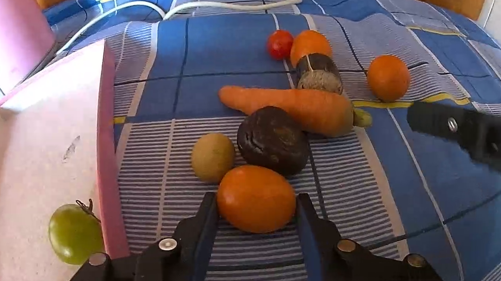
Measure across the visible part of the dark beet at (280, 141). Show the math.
True size ≈ 4.1 cm
Edge pixels: (238, 127), (309, 151)
Apparent size = sqrt((309 - 238)^2 + (151 - 127)^2) = 75 px
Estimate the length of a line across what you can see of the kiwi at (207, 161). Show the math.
True size ≈ 2.8 cm
Edge pixels: (195, 175), (229, 138)
Apparent size = sqrt((229 - 195)^2 + (175 - 138)^2) = 50 px
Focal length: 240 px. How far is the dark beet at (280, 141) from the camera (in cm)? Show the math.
Depth = focal length * true size / apparent size = 240 * 4.1 / 75 = 13.1 cm
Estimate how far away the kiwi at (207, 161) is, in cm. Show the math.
Depth = focal length * true size / apparent size = 240 * 2.8 / 50 = 13.4 cm
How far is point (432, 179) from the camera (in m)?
0.13
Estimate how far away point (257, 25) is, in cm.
23.4
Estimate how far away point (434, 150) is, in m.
0.15
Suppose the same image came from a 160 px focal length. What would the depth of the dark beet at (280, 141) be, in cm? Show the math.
Depth = focal length * true size / apparent size = 160 * 4.1 / 75 = 8.7 cm
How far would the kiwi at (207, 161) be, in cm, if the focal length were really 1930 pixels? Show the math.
Depth = focal length * true size / apparent size = 1930 * 2.8 / 50 = 108.1 cm
